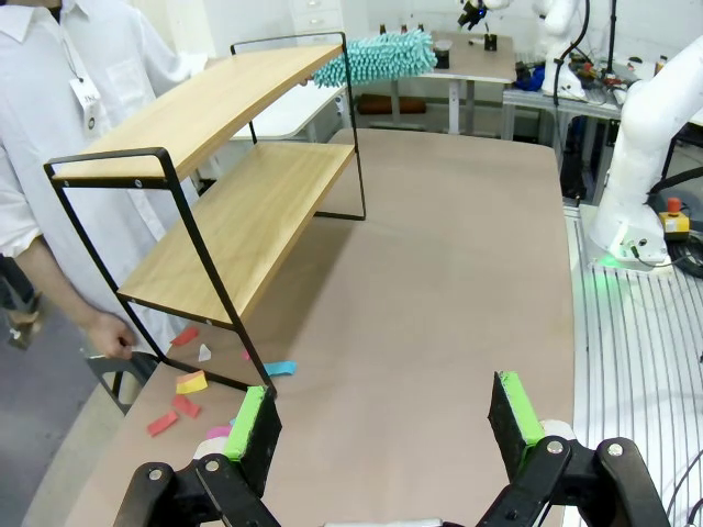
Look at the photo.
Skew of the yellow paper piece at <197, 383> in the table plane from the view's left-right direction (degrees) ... 21 deg
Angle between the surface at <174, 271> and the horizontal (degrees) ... 1 deg
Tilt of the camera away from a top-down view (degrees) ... 48 deg
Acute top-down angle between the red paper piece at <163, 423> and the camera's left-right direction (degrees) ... 39 deg
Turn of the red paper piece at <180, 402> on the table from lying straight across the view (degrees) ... 27 deg
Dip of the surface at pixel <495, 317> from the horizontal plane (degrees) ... 0 deg
